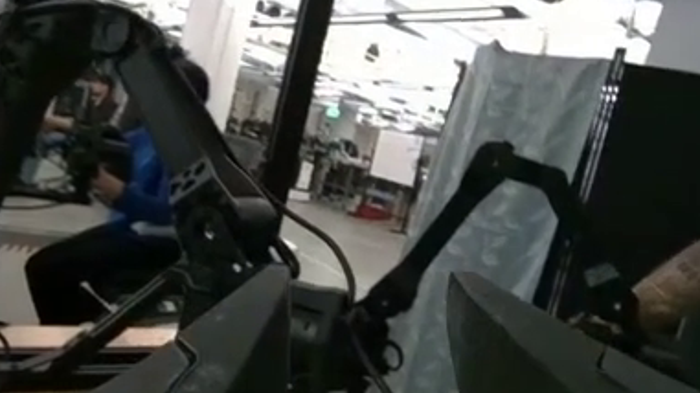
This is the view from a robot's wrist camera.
What's the depth of the point at [564, 153] in this frame?
2.15 m.
What's the depth of the point at [535, 76] in this frame?
2.31 m.
What's the depth of the point at [153, 212] in this frame?
1.75 m.
What's the depth of the point at [320, 164] in this frame?
4.94 m.
What's the depth of the point at [111, 329] in this frame?
0.63 m.
What's the depth of the point at [563, 63] in this frame?
2.25 m.
Is the point at [61, 353] less than 1 m out from the lens?
Yep.
Measure how far the point at [320, 164] and the point at [61, 353] are from each other.
4.35 m.
